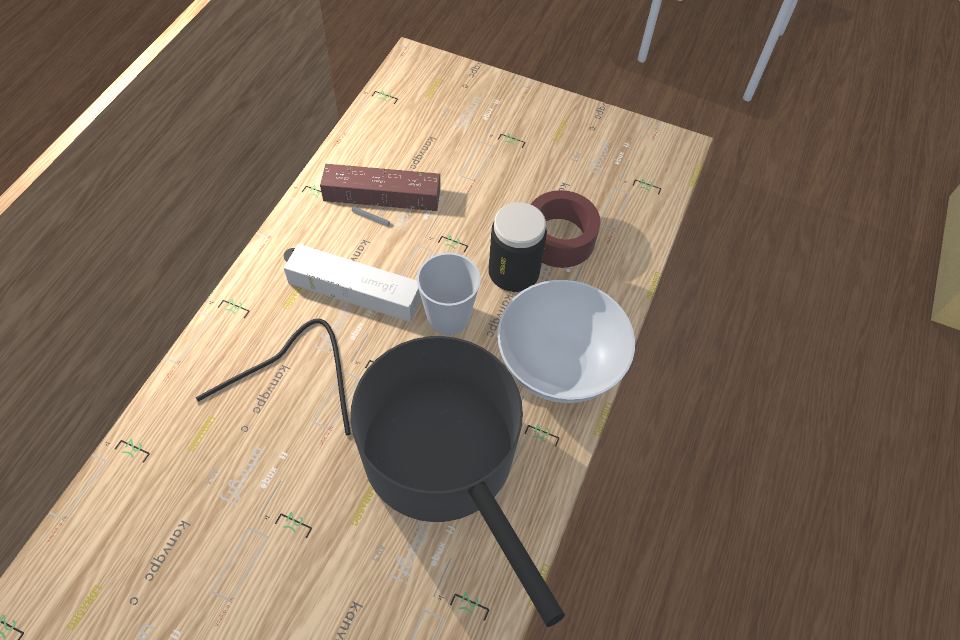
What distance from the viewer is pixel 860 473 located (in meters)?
1.941

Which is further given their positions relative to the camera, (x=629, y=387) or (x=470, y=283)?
(x=629, y=387)

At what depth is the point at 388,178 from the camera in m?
1.189

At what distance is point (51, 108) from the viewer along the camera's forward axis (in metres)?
2.486

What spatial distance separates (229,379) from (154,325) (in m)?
0.363

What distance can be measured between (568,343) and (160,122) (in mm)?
676

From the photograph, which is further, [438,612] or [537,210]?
[537,210]

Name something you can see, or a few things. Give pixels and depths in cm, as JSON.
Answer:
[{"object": "box", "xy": [353, 282], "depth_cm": 108.6}]

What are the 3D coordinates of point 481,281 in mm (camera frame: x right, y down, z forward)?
(2, -56, 1143)

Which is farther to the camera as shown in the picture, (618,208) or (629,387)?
(629,387)

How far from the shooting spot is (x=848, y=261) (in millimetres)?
2281

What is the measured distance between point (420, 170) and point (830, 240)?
1559mm

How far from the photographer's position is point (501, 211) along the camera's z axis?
41.63 inches

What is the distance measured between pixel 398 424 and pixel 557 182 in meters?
0.481

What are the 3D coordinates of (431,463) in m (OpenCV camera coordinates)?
(-0.061, 0.182, 0.991)

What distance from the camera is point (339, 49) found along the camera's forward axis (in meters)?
2.675

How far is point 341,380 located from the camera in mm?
1045

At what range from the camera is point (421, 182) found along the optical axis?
118.7 cm
